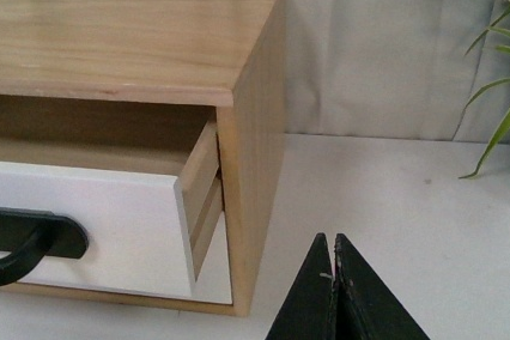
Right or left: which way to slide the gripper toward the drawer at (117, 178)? left
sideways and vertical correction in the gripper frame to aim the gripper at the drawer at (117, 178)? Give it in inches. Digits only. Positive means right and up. [-3.4, -2.4]
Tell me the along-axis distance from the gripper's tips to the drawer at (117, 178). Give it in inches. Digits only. 4.4
